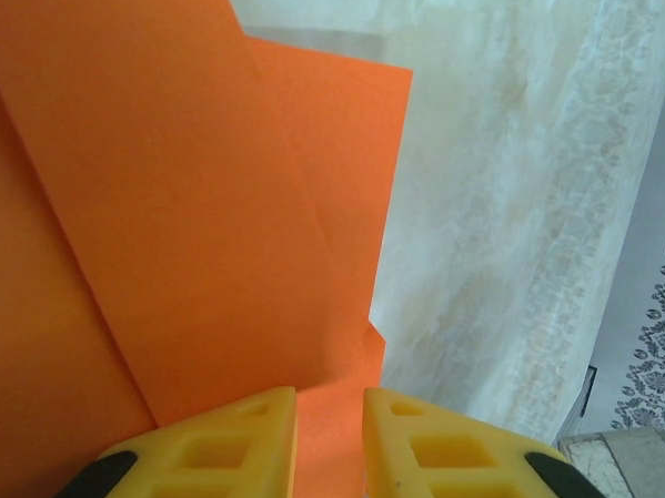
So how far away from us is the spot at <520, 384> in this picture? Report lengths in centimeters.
About 27.2 cm.
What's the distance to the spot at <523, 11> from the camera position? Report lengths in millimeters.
About 135 mm.
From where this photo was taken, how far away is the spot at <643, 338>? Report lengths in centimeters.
About 55.8 cm.
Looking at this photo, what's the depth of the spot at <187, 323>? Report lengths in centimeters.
About 7.0 cm.
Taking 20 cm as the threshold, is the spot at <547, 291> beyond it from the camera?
Yes.
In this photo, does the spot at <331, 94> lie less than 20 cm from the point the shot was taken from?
Yes.
